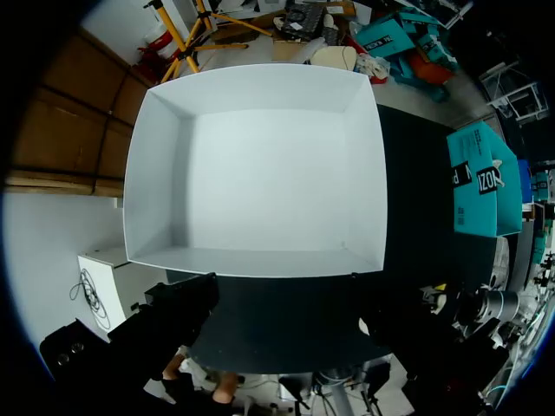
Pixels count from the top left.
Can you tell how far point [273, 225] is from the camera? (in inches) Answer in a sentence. In this image, the depth of point [273, 225] is roughly 13.5 in.
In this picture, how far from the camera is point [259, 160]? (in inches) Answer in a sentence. In this image, the depth of point [259, 160] is roughly 13.4 in.
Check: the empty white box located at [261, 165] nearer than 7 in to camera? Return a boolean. false
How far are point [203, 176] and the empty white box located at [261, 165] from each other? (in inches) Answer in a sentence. The distance separating point [203, 176] and the empty white box located at [261, 165] is roughly 4.7 in.
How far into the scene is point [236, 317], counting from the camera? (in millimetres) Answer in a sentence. Along the camera's viewing axis, point [236, 317] is 348 mm out.
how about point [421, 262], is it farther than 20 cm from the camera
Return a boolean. true
